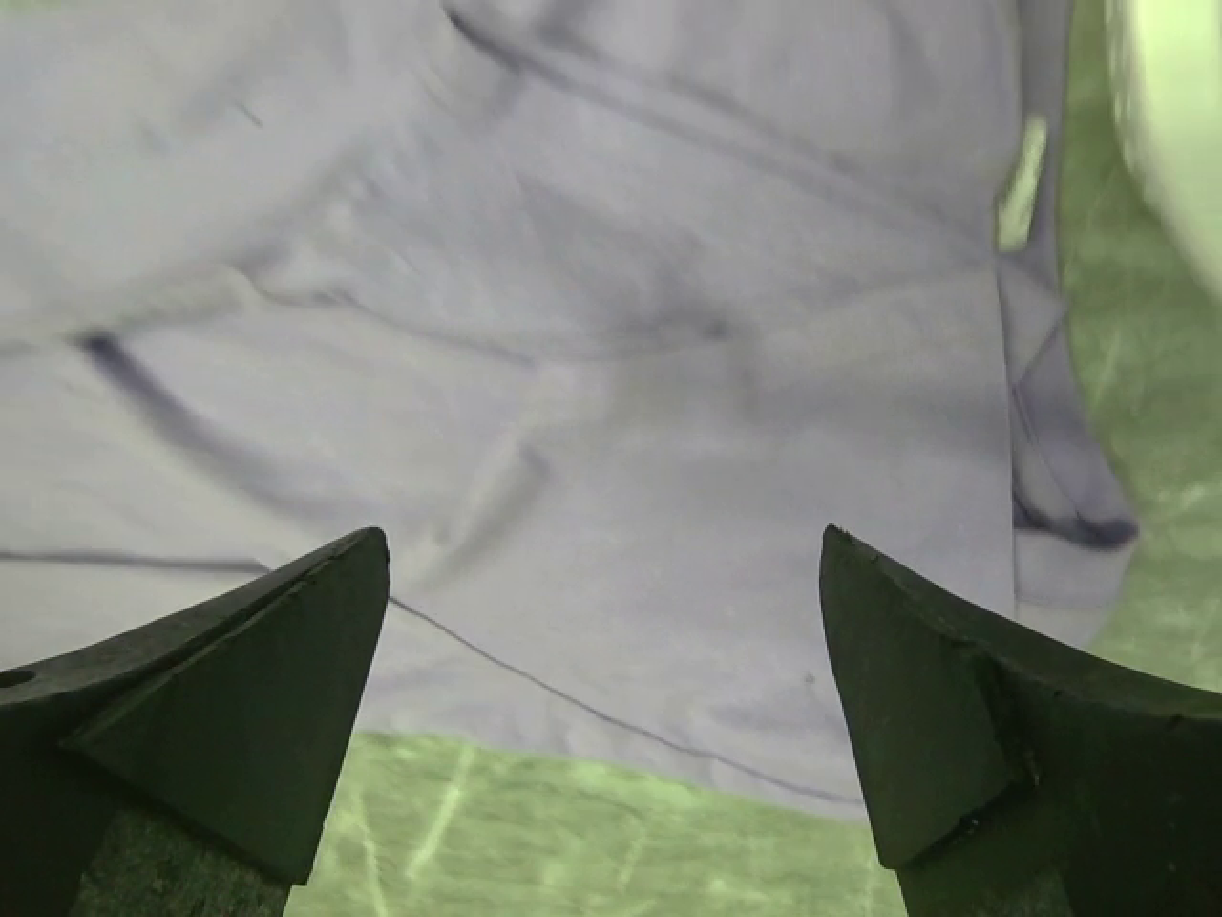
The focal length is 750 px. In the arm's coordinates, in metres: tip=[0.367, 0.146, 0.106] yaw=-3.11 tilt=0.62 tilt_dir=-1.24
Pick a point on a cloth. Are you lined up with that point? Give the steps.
Cloth: pixel (642, 304)
Spot straight below the gripper: (674, 428)
Offset right in the image ≈ -0.011 m
Offset up in the image ≈ 0.039 m
Image right, in the arm's axes = (cos(yaw), sin(yaw)) = (cos(-3.11), sin(-3.11)) = (-1.000, -0.032)
Image up, in the arm's axes = (-sin(yaw), cos(yaw)) = (0.032, -1.000)
Move = offset right × image right + offset up × image up = -0.011 × (-1.000, -0.032) + 0.039 × (0.032, -1.000) = (0.012, -0.039) m
Goal = tip + move = (0.367, 0.146) + (0.012, -0.039) = (0.379, 0.107) m
Distance to move = √(0.012² + (-0.039)²) = 0.041 m
Lined up (within 0.02 m)? 0.041 ≥ 0.02, so no
